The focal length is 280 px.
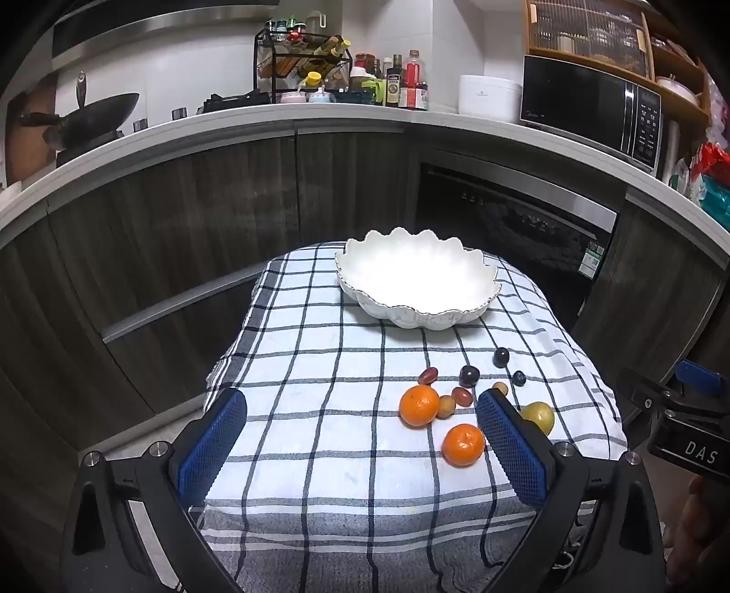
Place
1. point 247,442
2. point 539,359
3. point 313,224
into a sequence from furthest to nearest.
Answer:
point 313,224 > point 539,359 > point 247,442

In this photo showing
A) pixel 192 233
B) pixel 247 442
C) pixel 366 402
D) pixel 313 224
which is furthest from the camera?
pixel 313 224

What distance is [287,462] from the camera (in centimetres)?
25.3

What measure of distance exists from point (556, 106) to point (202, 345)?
120.2 cm

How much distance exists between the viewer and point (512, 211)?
0.613 metres

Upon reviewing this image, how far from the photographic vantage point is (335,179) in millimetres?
682

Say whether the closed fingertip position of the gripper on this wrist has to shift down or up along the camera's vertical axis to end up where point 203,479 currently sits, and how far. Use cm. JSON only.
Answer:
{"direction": "down", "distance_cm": 1.8}

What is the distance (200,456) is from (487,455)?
292mm

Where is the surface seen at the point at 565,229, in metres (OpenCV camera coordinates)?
(0.480, -0.189, 0.510)

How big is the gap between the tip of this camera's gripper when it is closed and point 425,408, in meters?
0.175

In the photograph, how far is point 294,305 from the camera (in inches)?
18.20

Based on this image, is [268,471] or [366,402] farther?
[366,402]

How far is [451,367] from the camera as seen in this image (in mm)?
368

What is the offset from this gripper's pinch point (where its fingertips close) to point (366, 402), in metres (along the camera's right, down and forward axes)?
(0.006, 0.074, 0.190)

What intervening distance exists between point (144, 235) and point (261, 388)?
1.419 ft

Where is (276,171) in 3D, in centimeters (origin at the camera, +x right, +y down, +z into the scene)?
(-19.7, -32.1, 57.2)

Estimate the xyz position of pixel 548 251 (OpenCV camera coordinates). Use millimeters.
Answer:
(464, -146, 574)

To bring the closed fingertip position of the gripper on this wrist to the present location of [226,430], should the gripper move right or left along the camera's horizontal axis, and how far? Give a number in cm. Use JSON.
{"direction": "left", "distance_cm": 4.8}

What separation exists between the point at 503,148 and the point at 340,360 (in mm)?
635

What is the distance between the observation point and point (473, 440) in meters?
0.244

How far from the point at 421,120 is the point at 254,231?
566 mm

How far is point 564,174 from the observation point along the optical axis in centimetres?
45.5

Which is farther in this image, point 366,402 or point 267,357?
point 267,357

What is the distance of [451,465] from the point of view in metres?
0.250

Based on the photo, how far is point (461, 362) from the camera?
0.375 m

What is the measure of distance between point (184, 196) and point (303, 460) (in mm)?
540

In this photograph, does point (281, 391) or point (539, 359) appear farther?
point (539, 359)
